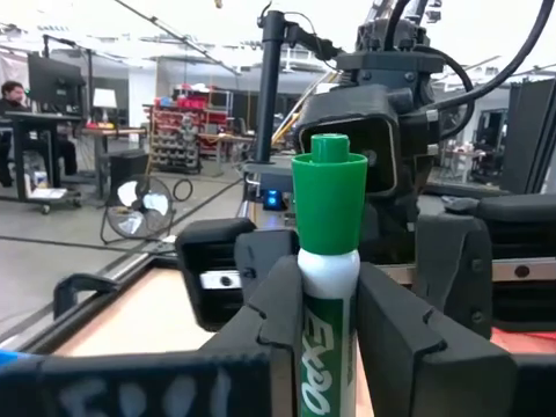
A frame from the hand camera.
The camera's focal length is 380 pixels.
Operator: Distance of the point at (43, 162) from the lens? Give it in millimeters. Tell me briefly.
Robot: In camera coordinates, the point at (43, 162) has a depth of 3847mm.
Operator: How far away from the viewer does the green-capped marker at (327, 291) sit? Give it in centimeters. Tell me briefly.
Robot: The green-capped marker at (327, 291) appears at a camera distance of 9cm.
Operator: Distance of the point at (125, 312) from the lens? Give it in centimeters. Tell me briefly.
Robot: The camera sees the point at (125, 312) at a depth of 51cm.
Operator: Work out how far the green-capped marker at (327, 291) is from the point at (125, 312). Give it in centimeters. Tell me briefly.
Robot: Taking depth into account, the green-capped marker at (327, 291) and the point at (125, 312) are 48cm apart.
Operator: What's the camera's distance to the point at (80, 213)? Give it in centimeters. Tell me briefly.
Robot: The estimated depth of the point at (80, 213) from the camera is 369cm.
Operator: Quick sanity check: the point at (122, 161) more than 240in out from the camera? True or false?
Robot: False.
